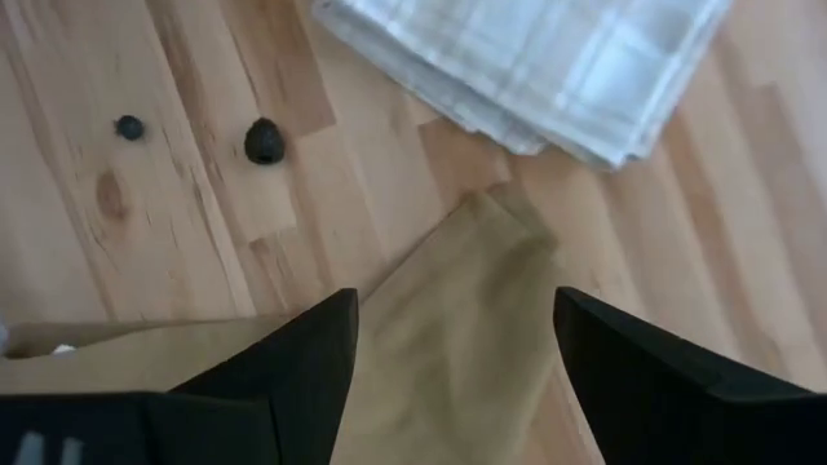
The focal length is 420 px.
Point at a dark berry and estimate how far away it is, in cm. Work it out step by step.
Location: (262, 141)
Edge pixels: (264, 118), (264, 164)
Span in pixels = 164 - 118 = 46 px
Actual span ≈ 2.7 cm
Depth = focal length * actual span / span in pixels = 420 * 2.7 / 46 = 24.7 cm
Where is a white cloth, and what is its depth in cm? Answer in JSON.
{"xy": [558, 71], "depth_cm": 22.7}
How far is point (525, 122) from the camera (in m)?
0.23
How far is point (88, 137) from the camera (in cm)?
26.5
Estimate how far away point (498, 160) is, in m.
0.25
